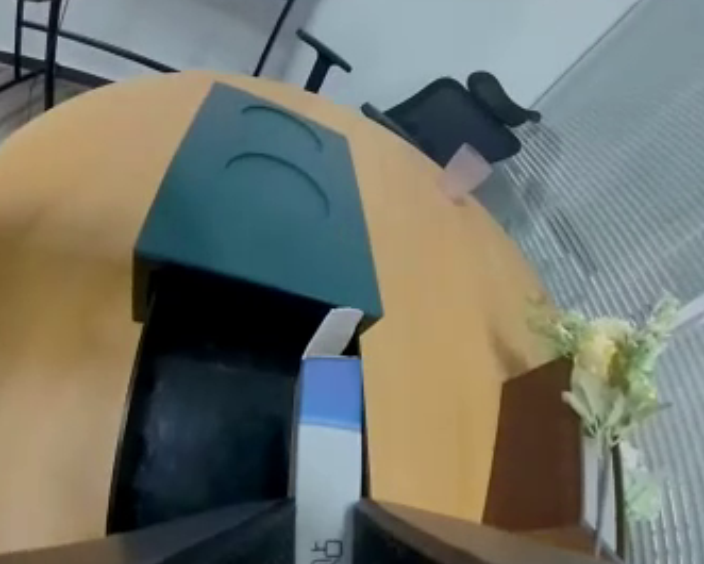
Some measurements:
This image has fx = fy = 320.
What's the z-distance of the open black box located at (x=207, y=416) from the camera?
The camera is 6.3 in from the open black box located at (x=207, y=416).

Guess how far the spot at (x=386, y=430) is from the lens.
The camera is 9.4 in from the spot at (x=386, y=430).

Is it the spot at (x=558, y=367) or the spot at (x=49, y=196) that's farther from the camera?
I'd go with the spot at (x=558, y=367).

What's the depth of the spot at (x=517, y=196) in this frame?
Estimated at 44.3 in.

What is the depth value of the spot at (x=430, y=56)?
Approximately 49.4 in.

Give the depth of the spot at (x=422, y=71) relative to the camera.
That's 51.2 in.

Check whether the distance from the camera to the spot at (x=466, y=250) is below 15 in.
No.

